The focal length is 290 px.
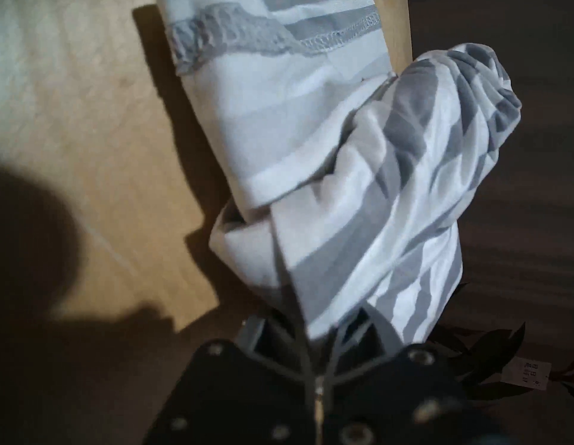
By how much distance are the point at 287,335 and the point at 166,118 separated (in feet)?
0.229

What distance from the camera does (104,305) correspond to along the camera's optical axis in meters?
0.072

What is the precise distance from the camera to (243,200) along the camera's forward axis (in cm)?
8.2

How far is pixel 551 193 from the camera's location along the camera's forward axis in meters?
0.628

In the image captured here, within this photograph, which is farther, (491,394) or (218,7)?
(491,394)

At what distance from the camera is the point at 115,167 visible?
0.070m

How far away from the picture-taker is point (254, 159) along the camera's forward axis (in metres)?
0.079

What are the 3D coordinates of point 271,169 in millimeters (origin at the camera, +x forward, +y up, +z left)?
(82, 15, 5)

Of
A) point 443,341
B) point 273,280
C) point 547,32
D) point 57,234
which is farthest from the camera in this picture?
point 443,341

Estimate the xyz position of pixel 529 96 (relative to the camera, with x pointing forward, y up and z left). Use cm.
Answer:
(56.6, 30.3, -57.6)

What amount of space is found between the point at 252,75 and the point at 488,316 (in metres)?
1.162

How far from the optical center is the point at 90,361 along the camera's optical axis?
68 mm

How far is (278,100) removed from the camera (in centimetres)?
8.2

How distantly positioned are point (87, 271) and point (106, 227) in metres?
0.011

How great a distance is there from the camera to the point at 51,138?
5.7 centimetres

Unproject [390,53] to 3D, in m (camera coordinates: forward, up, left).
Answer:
(0.204, 0.130, -0.078)

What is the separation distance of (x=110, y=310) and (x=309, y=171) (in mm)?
67

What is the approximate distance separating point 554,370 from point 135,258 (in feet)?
3.330

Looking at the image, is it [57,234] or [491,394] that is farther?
[491,394]

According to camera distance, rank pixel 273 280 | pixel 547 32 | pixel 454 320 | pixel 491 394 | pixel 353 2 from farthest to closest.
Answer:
pixel 454 320 → pixel 491 394 → pixel 547 32 → pixel 353 2 → pixel 273 280

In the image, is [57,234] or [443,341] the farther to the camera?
[443,341]

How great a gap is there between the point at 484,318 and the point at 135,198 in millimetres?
1178

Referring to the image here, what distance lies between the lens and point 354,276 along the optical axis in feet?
0.276
